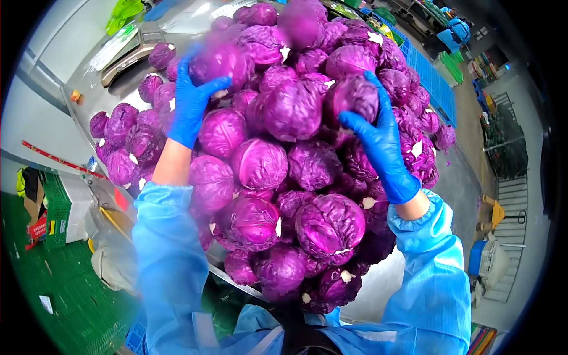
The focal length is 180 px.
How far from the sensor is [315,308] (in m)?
0.37

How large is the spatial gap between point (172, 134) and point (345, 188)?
35.3 cm

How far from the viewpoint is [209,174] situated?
0.33 metres

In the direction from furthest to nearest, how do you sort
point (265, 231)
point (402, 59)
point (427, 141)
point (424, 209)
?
1. point (427, 141)
2. point (402, 59)
3. point (265, 231)
4. point (424, 209)

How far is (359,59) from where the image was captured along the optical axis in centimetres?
29.9

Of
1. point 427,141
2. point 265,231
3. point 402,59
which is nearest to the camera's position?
point 265,231

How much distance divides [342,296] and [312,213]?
245 mm

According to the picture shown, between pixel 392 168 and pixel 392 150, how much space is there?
1.00 inches

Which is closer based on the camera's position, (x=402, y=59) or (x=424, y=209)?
(x=424, y=209)

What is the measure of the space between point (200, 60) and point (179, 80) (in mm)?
50

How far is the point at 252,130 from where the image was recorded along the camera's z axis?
0.39 meters

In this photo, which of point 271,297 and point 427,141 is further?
point 427,141

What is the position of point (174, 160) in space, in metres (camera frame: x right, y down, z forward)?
(-0.166, -0.021, 0.261)

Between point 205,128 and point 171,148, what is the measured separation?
0.10 meters

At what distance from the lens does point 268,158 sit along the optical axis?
330 mm

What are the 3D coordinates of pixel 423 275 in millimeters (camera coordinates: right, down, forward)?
(233, 163, 185)

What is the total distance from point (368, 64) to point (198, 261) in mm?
515

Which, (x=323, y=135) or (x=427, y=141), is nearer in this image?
(x=323, y=135)

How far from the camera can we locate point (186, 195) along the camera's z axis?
270 millimetres

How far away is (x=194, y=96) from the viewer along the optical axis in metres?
0.26

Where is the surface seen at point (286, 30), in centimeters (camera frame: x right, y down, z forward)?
(2.2, -35.0, 34.5)

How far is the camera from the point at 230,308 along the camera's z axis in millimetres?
761

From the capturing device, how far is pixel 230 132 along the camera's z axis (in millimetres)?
343
